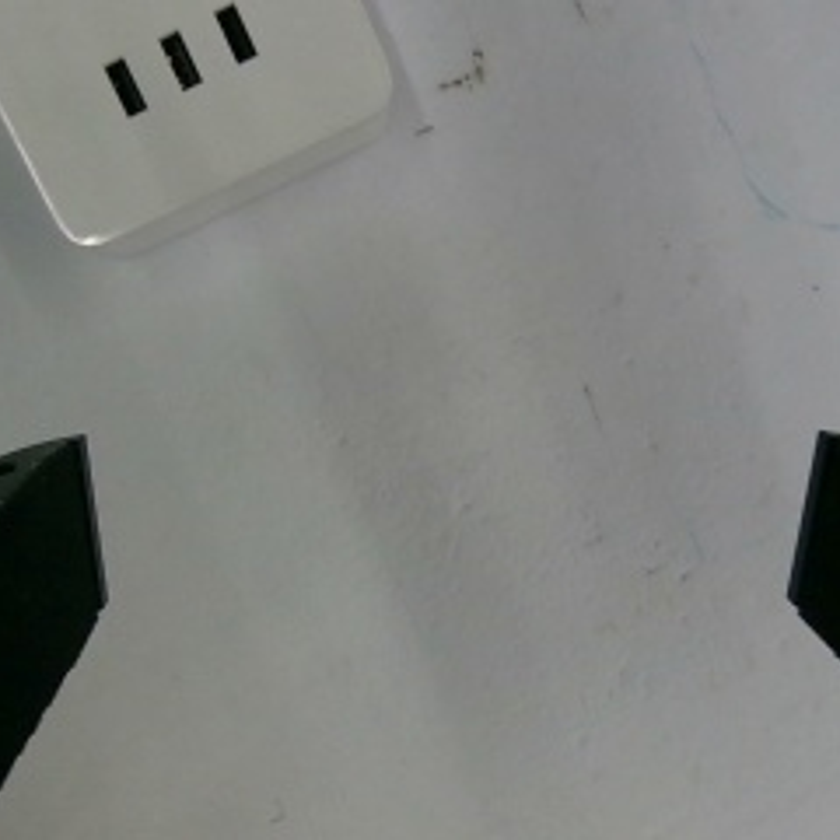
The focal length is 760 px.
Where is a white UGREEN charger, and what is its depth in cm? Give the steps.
Pixel: (176, 103)
Edge pixels: (8, 126), (379, 126)
Size in the image = 379 − 8 = 371 px
True size ≈ 8.5 cm
Distance = focal length × true size ÷ size in the image = 760 × 8.5 ÷ 371 = 17.4 cm
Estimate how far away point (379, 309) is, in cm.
20.8
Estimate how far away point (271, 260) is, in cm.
20.6
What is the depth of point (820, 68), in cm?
20.2
